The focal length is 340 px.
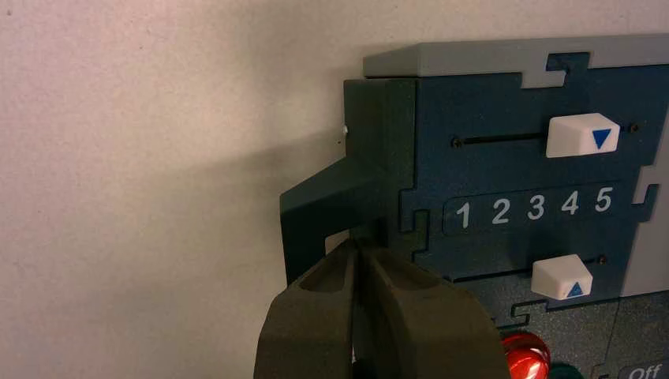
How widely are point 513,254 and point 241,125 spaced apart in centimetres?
14.6

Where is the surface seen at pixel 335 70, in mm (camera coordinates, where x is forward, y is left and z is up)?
(181, -1, 64)

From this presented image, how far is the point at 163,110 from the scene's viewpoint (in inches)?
6.99

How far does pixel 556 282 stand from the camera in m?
0.132

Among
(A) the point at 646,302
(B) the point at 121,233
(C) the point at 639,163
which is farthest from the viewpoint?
(B) the point at 121,233

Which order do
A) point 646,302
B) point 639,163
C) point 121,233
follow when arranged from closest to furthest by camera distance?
point 639,163 → point 646,302 → point 121,233

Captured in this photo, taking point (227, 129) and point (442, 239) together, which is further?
point (227, 129)

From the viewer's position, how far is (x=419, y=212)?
12.9 centimetres

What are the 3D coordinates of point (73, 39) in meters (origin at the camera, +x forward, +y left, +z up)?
(0.161, 0.124, 0.072)

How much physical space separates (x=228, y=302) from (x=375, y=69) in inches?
6.52

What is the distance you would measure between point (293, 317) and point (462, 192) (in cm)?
8.3

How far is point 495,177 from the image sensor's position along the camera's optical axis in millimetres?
129

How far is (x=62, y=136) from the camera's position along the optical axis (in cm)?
17.5

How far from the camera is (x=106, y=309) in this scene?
20.9 cm

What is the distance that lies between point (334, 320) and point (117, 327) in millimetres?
203

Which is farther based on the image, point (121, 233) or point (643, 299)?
point (121, 233)

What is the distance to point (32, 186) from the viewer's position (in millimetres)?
180

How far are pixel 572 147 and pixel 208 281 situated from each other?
0.654ft

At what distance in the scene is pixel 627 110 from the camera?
128 mm

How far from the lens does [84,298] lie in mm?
204

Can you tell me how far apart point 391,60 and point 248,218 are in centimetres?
12.0

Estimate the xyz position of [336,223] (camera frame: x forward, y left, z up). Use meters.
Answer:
(0.127, -0.001, -0.012)
